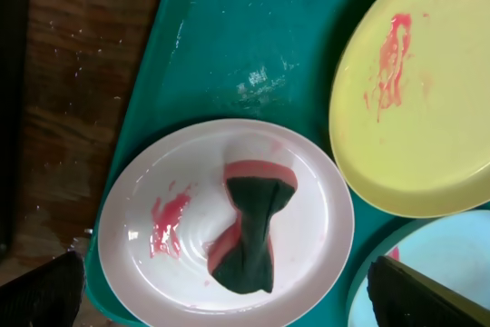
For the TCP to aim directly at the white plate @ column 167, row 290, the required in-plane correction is 1.9 inches to the left and 5.0 inches down.
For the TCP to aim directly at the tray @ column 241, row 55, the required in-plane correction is 0.4 inches to the right and 2.0 inches up.
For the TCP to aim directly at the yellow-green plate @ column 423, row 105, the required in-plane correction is 5.7 inches to the right and 0.7 inches up.
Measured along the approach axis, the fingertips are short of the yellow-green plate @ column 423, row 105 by 5.6 inches.
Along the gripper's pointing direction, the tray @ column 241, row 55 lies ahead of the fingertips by 5.4 inches.
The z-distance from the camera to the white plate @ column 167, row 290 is 9.5 inches.
